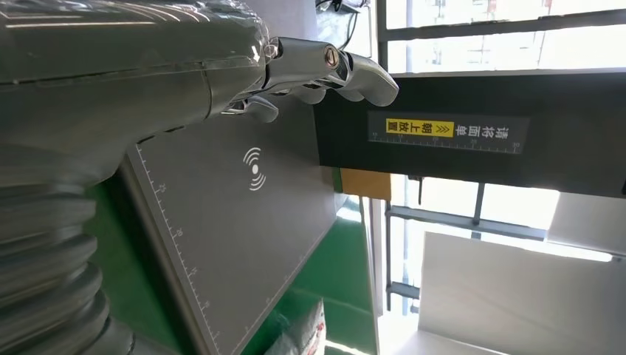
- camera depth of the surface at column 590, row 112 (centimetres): 33.3
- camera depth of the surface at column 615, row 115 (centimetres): 32.5
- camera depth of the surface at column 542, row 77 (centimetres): 34.1
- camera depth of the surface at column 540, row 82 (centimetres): 34.3
